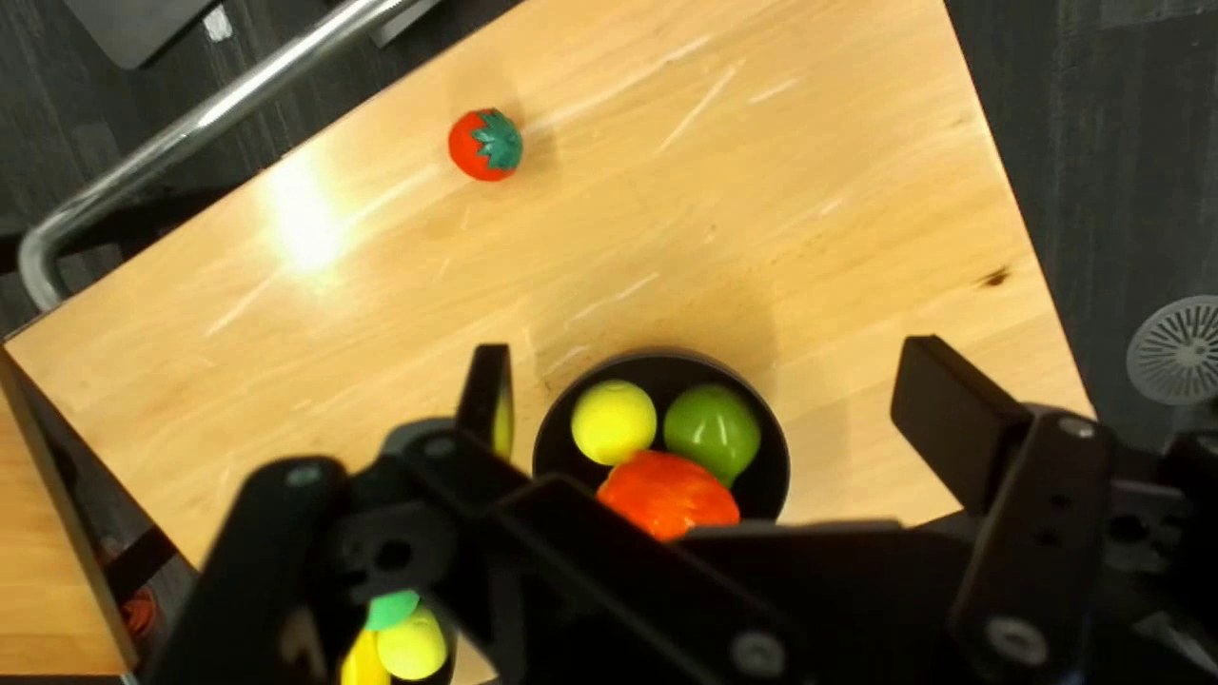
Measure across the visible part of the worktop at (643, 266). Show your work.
Real size ~ 69.9 cm
Edge pixels: (71, 300), (1030, 244)
Size in the image = sqrt((1030 - 71)**2 + (300 - 244)**2) = 961 px
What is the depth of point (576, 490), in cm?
9.3
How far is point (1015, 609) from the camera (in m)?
0.071
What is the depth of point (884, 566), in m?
0.088
